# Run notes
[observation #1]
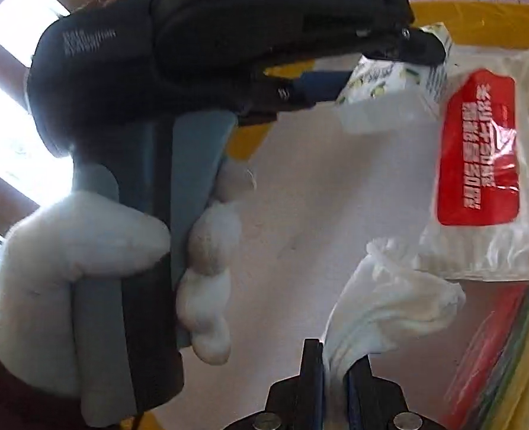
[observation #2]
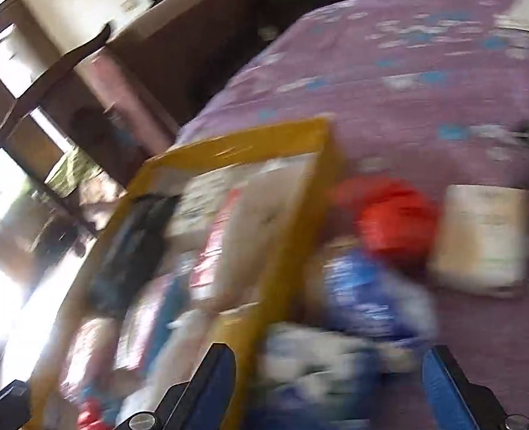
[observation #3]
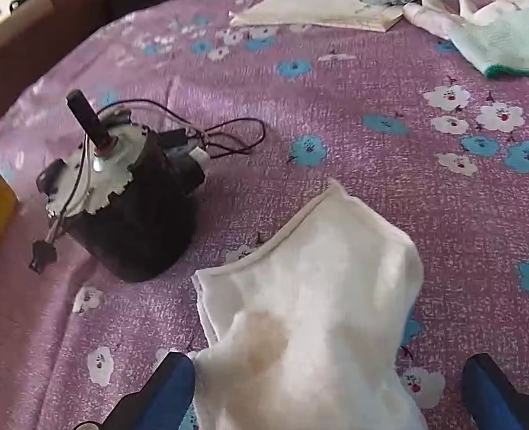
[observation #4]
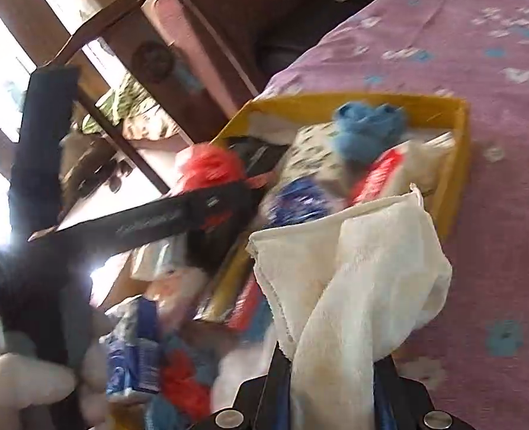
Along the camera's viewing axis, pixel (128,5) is 71.3 cm out.
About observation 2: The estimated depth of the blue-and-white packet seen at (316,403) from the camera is 14.1 cm.
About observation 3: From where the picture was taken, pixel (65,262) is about 19.5 cm away.
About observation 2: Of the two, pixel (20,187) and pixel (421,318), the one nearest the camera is pixel (421,318).
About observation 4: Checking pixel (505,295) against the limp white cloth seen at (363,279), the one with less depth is the limp white cloth seen at (363,279).
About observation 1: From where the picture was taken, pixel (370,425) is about 7.2 cm away.
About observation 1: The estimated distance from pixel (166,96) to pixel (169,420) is 18.5 cm.
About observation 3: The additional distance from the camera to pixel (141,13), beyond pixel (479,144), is 41.6 cm.
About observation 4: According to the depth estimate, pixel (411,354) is 18.3 cm from the camera.
